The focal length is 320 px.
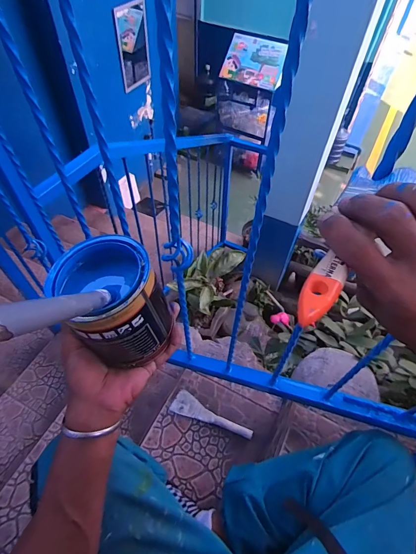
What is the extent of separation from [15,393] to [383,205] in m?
1.508

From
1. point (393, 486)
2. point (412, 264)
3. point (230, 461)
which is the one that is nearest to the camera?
point (412, 264)

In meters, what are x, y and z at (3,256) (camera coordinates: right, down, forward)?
(-0.688, -0.068, 1.085)

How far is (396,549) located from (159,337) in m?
0.548

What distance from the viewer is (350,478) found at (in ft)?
1.932

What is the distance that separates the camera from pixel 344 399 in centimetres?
68.4

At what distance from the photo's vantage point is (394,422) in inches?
24.47

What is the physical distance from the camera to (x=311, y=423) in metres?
0.778

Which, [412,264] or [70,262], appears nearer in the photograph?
[412,264]

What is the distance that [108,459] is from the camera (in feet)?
1.173

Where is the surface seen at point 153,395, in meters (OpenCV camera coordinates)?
(-0.192, 0.419, 1.138)

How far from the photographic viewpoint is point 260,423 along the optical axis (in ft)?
2.989

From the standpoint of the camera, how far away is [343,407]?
683mm

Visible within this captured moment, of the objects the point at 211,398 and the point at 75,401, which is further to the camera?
the point at 211,398

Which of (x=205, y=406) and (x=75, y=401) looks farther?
(x=205, y=406)

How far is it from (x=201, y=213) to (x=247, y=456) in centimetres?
153.6

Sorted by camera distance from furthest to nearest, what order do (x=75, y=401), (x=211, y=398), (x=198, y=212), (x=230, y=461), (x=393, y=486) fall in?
(x=198, y=212), (x=211, y=398), (x=230, y=461), (x=393, y=486), (x=75, y=401)

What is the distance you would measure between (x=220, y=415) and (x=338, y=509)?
42.3 centimetres

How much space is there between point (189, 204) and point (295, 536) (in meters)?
1.576

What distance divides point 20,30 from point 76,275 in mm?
319

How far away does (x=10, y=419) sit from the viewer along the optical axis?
4.074ft

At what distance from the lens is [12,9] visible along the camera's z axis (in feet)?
1.260

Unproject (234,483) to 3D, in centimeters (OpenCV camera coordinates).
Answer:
(5.2, 41.6, 64.9)
